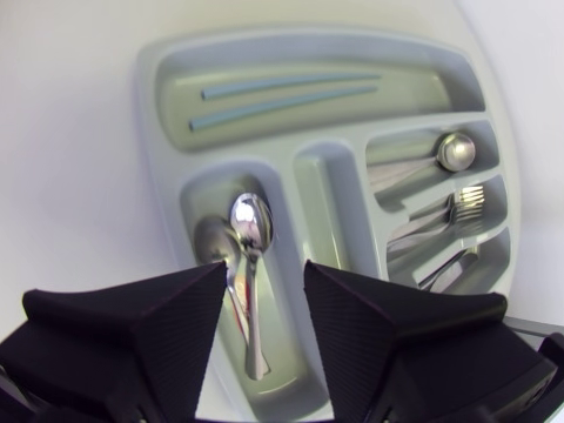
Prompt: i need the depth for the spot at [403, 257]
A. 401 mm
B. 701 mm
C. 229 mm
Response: C

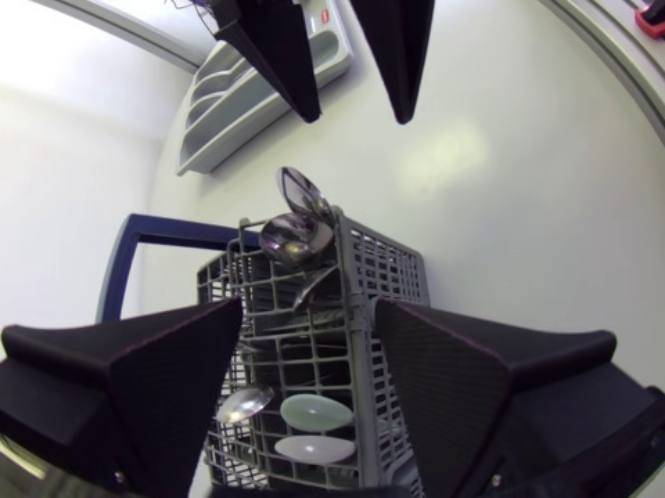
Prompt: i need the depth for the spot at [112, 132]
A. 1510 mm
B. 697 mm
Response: B

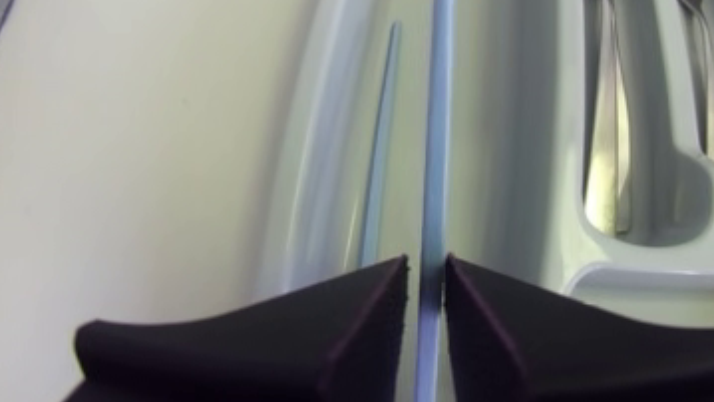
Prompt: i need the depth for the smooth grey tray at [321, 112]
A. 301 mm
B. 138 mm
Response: B

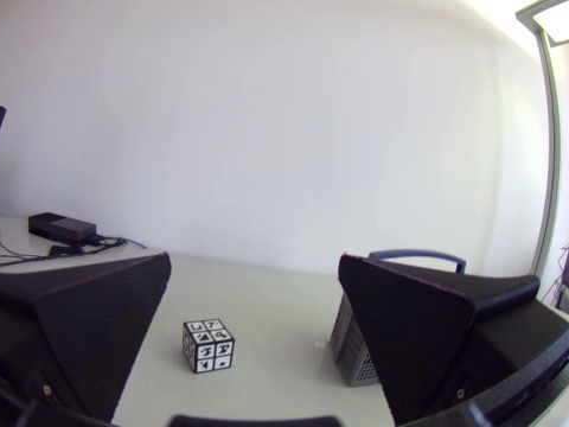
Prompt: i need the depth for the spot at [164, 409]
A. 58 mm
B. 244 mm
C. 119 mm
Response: B

